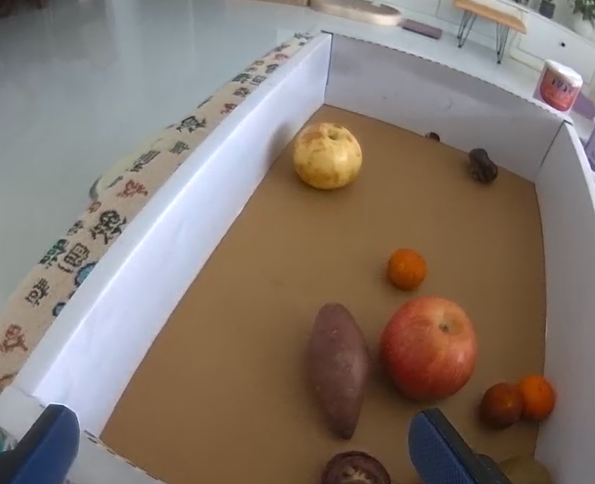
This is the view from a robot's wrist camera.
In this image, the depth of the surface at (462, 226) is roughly 14.4 inches.
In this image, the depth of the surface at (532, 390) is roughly 9.4 inches.
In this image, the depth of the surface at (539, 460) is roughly 8.6 inches.
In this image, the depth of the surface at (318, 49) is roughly 15.3 inches.
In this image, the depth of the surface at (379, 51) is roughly 16.3 inches.
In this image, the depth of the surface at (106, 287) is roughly 7.0 inches.
